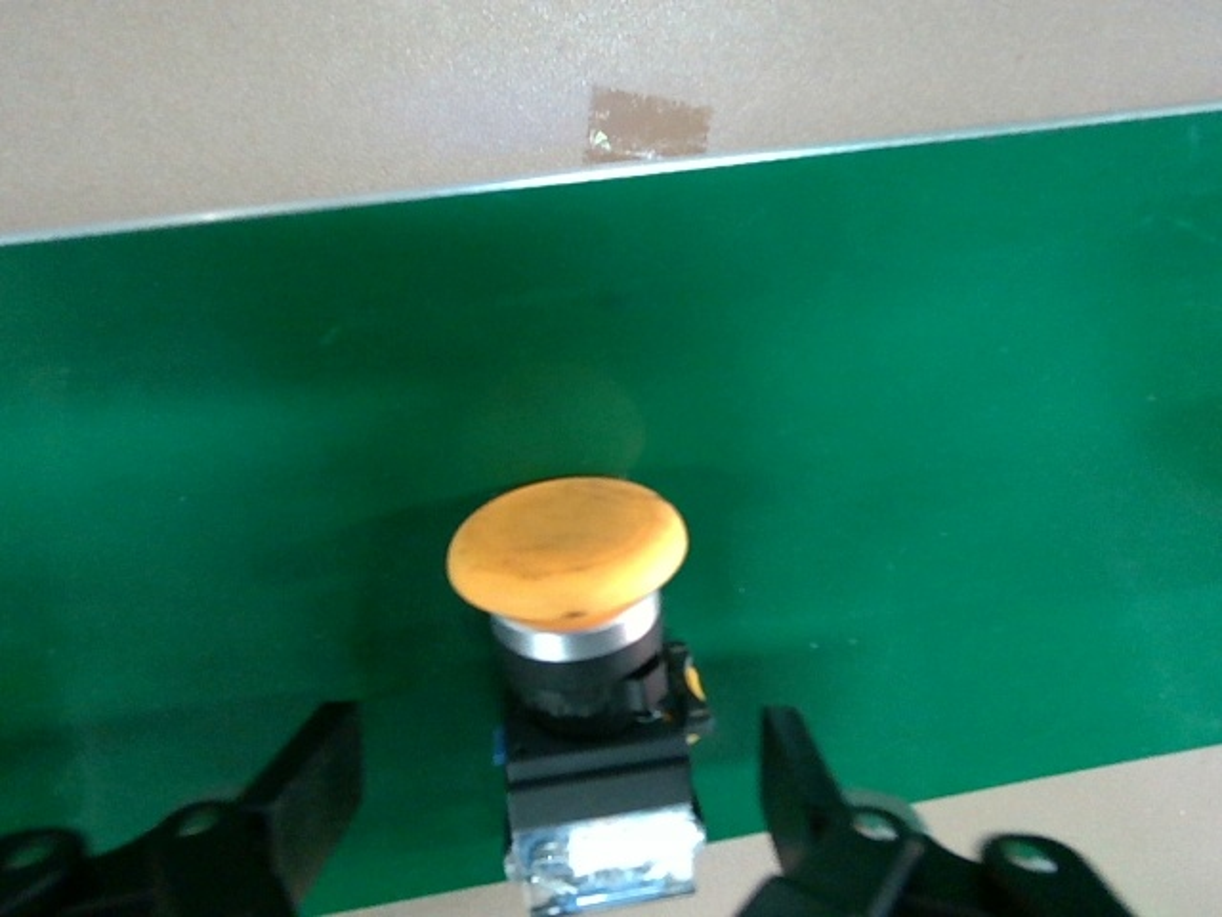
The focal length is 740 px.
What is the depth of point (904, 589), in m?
0.15
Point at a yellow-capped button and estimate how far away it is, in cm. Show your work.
Position in the image: (554, 554)
Edge pixels: (449, 554), (684, 554)
Size in the image = 684 - 449 = 235 px
Real size ~ 4.1 cm
Depth = focal length * real size / size in the image = 740 * 4.1 / 235 = 12.9 cm
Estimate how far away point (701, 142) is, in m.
0.18
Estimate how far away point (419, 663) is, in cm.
14.2
